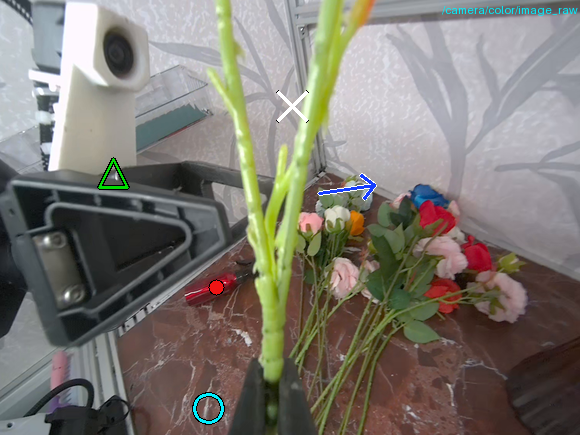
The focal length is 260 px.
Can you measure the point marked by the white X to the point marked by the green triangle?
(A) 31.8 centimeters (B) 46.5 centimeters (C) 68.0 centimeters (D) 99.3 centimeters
(C) 68.0 centimeters
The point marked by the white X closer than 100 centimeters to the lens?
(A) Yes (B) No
(A) Yes
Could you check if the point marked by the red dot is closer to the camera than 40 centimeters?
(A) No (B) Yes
(A) No
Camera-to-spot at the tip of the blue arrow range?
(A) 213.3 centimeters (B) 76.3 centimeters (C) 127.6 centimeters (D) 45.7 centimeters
(B) 76.3 centimeters
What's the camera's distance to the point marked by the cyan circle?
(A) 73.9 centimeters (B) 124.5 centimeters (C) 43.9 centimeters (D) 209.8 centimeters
(C) 43.9 centimeters
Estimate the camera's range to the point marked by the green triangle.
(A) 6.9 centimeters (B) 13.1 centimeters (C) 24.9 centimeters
(B) 13.1 centimeters
